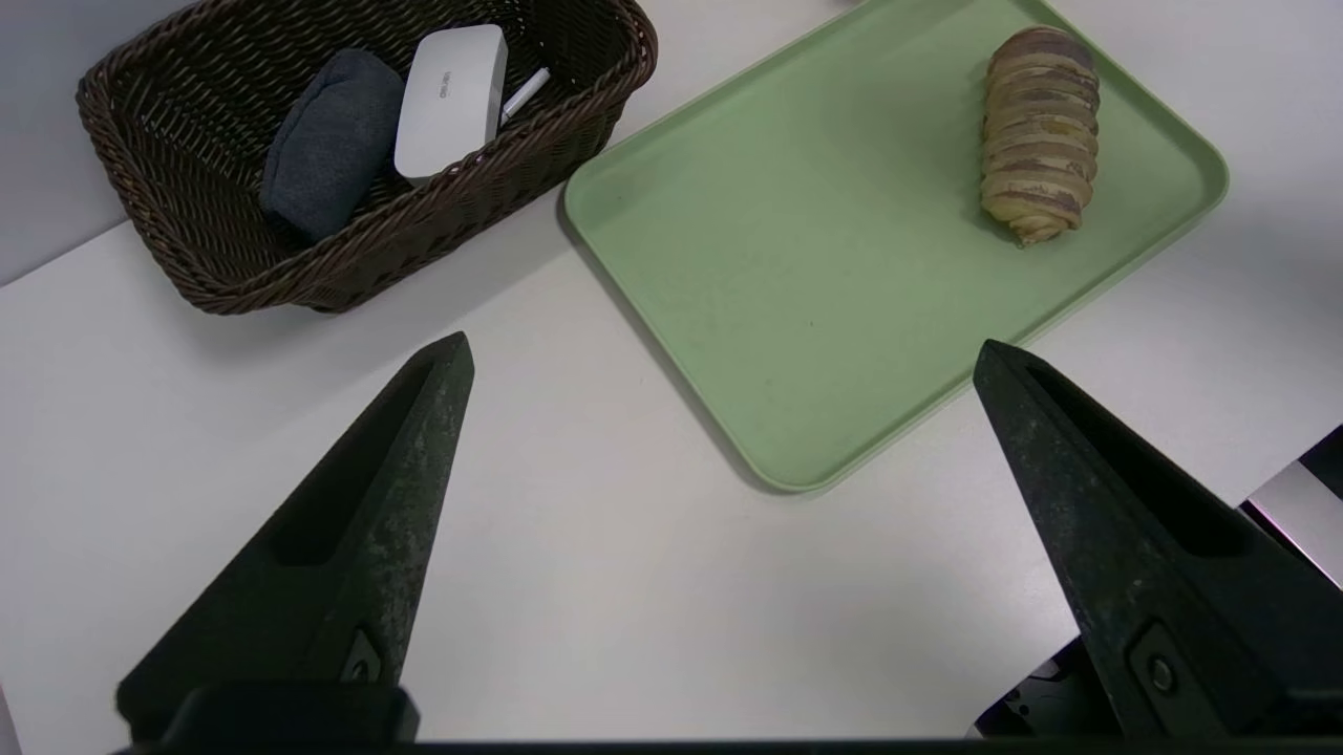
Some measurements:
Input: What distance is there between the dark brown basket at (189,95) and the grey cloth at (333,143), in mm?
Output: Roughly 94 mm in a straight line.
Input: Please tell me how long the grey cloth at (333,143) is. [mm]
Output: close to 125 mm
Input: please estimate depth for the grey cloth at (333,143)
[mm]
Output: Its depth is about 422 mm.
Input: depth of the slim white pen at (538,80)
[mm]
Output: Close to 479 mm.
